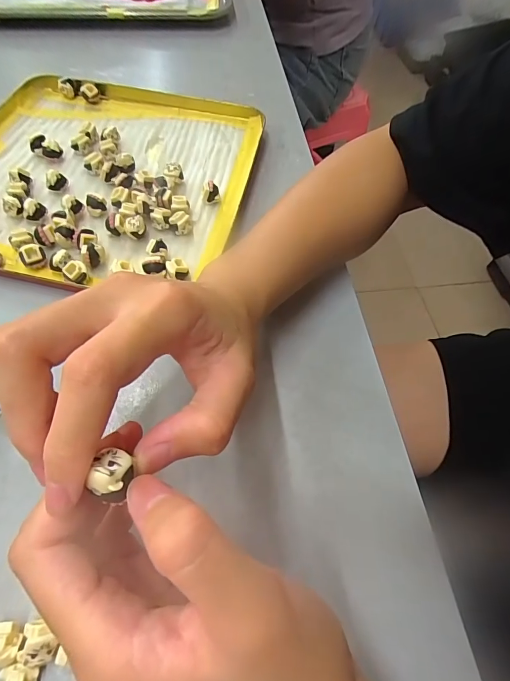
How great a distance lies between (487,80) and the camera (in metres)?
0.26

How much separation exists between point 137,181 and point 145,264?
90mm

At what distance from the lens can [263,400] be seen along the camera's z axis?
237 millimetres

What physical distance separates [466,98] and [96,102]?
32.1cm

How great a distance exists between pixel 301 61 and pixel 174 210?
707mm

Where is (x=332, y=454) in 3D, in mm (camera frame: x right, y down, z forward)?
(43, 66, 223)

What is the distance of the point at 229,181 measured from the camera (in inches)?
12.99

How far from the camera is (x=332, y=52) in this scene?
80.3 centimetres

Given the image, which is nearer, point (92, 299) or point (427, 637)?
point (92, 299)

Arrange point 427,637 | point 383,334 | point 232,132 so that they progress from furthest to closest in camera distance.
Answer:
point 383,334
point 232,132
point 427,637

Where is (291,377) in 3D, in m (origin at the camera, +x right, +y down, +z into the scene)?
(0.022, 0.024, 0.249)

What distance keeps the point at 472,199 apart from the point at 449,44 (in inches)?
82.13

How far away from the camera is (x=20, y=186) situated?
11.47 inches

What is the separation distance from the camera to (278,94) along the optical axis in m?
0.43

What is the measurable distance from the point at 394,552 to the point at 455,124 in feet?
0.88

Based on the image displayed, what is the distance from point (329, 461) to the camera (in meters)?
0.22

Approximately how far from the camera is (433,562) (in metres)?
0.20

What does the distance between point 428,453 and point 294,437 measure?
7.81 inches

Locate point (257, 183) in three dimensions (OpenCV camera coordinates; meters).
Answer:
(0.001, -0.136, 0.340)

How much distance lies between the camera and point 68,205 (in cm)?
28.7

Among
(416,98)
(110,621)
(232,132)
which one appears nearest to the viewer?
(110,621)

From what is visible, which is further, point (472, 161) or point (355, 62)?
point (355, 62)

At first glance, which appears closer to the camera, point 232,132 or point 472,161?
point 472,161
